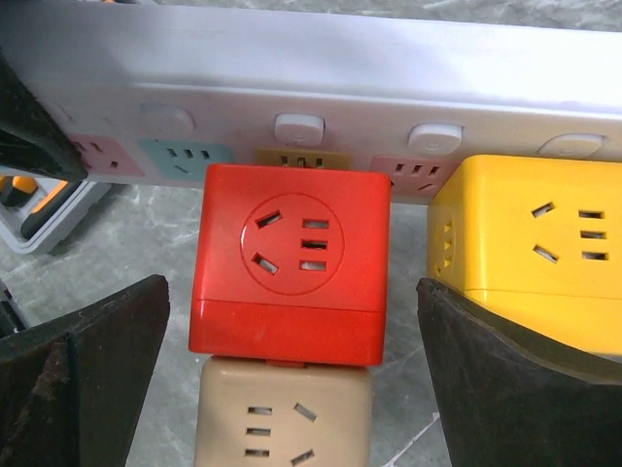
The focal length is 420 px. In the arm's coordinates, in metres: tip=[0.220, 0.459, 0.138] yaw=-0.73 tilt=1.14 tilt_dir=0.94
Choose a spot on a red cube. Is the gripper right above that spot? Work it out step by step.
Red cube: at (292, 255)
Spot straight below the gripper: (290, 284)
Error right in the image ≈ 0.006 m
Error up in the image ≈ 0.005 m
Image right, in the arm's axes = (cos(yaw), sin(yaw)) = (cos(-0.73), sin(-0.73)) = (0.745, -0.667)
Image up, in the arm's axes = (-sin(yaw), cos(yaw)) = (0.667, 0.745)
Move = error right · image right + error up · image up = 0.006 · (0.745, -0.667) + 0.005 · (0.667, 0.745) = (0.008, 0.000) m
Goal = tip + move = (0.220, 0.459) + (0.008, 0.000) = (0.228, 0.459) m
Length of the move = √(0.008² + 0.000²) = 0.008 m
Lined up (within 0.02 m)? 0.008 < 0.02, so yes
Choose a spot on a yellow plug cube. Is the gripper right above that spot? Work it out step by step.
Yellow plug cube: at (546, 237)
Spot straight below the gripper: (290, 284)
Error right in the image ≈ 0.081 m
Error up in the image ≈ 0.010 m
Image right, in the arm's axes = (cos(yaw), sin(yaw)) = (cos(-0.73), sin(-0.73)) = (0.745, -0.667)
Image up, in the arm's axes = (-sin(yaw), cos(yaw)) = (0.667, 0.745)
Move = error right · image right + error up · image up = 0.081 · (0.745, -0.667) + 0.010 · (0.667, 0.745) = (0.067, -0.047) m
Goal = tip + move = (0.220, 0.459) + (0.067, -0.047) = (0.287, 0.412) m
Length of the move = √(0.067² + (-0.047)²) = 0.082 m
Lined up (within 0.02 m)? 0.082 ≥ 0.02, so no
